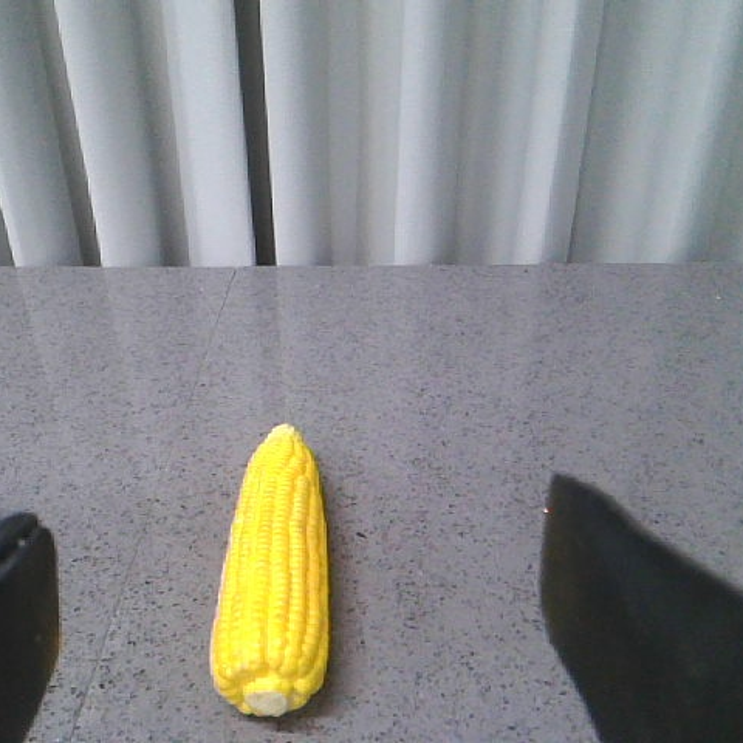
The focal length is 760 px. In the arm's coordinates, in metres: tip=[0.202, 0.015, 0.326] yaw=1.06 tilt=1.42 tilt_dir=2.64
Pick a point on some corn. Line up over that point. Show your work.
Corn: at (271, 618)
Where the gripper would land: below the image
Error right in the image ≈ -0.027 m
Error up in the image ≈ 0.140 m
Image right, in the arm's axes = (cos(yaw), sin(yaw)) = (cos(1.06), sin(1.06)) = (0.489, 0.872)
Image up, in the arm's axes = (-sin(yaw), cos(yaw)) = (-0.872, 0.489)
Move = error right × image right + error up × image up = -0.027 × (0.489, 0.872) + 0.140 × (-0.872, 0.489) = (-0.135, 0.045) m
New position = tip + move = (0.202, 0.015) + (-0.135, 0.045) = (0.067, 0.060) m
Length of the move = √((-0.135)² + 0.045²) = 0.142 m
Lined up already (within 0.02 m)? 0.142 ≥ 0.02, so no
